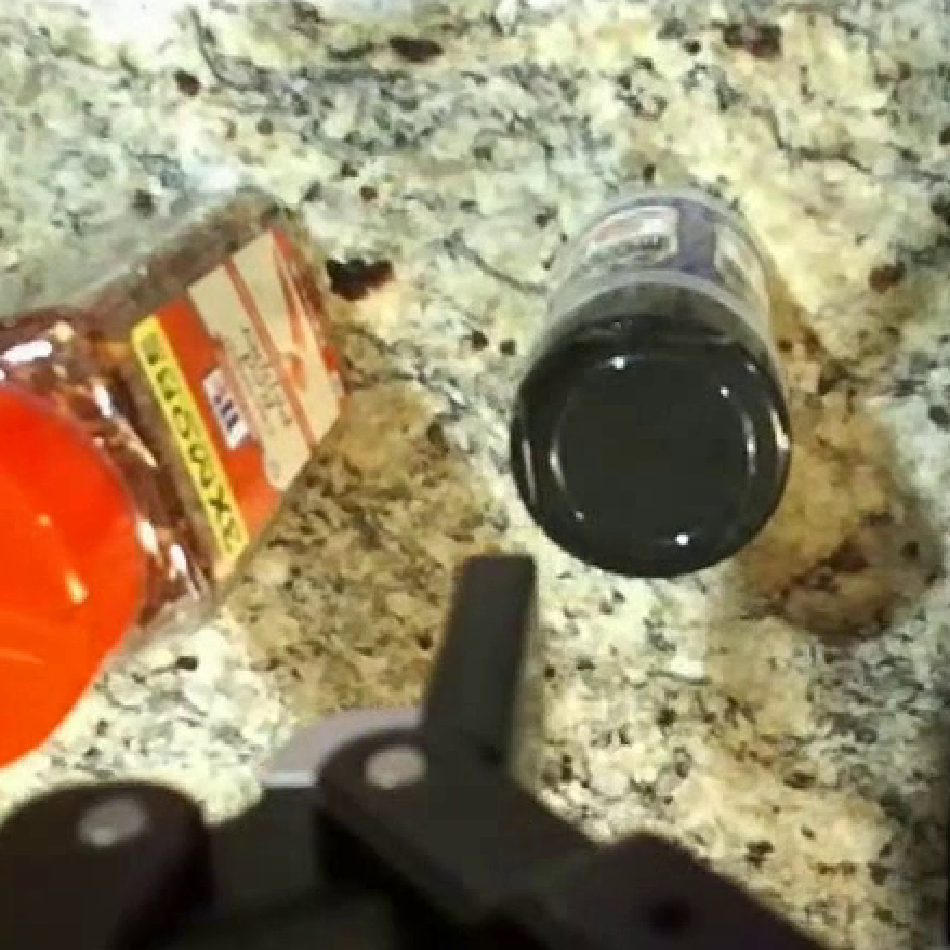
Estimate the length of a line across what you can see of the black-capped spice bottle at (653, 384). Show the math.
Real size ≈ 4.0 cm
Endpoints: (518, 384), (782, 384)
Size in the image = 782 − 518 = 264 px
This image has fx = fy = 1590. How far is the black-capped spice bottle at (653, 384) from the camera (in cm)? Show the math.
Distance = focal length × real size ÷ size in the image = 1590 × 4.0 ÷ 264 = 24.1 cm
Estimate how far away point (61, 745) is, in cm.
38.8
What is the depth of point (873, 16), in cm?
32.9
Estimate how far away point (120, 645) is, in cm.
23.3
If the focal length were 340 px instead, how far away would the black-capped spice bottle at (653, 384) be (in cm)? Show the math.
Distance = focal length × real size ÷ size in the image = 340 × 4.0 ÷ 264 = 5.2 cm
